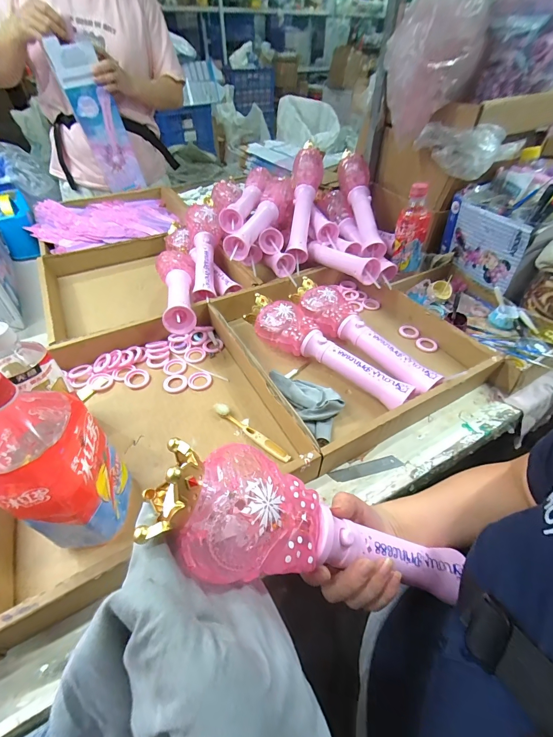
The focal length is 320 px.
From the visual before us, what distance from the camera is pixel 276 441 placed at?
1.463ft

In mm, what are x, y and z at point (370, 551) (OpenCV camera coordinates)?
(78, 154, 268)

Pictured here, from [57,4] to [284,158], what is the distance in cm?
69.7

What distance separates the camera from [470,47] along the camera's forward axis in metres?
0.540

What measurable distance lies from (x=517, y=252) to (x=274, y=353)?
0.474 meters

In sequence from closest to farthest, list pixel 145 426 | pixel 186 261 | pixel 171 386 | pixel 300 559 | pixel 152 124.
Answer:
pixel 300 559, pixel 145 426, pixel 171 386, pixel 186 261, pixel 152 124

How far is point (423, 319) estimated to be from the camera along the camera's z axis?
61.0 centimetres

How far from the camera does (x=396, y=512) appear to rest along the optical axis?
358 millimetres

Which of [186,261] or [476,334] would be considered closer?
[476,334]

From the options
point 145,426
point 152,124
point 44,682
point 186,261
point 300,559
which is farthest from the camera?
point 152,124

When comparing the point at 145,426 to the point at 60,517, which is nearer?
the point at 60,517

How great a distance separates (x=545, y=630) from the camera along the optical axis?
183 millimetres

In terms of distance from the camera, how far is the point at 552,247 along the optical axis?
1.801ft

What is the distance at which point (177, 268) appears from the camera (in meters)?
0.638

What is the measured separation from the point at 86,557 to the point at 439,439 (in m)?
0.463

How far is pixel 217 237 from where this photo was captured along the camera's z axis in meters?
0.727

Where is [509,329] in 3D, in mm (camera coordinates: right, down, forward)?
(444, -75, 609)

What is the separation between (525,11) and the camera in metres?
0.512

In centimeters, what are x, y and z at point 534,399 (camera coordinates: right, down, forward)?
(40.4, 4.9, 50.2)

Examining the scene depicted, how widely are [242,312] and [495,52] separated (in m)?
0.638

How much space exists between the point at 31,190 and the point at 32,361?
0.966 meters

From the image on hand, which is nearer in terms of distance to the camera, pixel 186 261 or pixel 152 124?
pixel 186 261

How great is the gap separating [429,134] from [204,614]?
77.0 centimetres
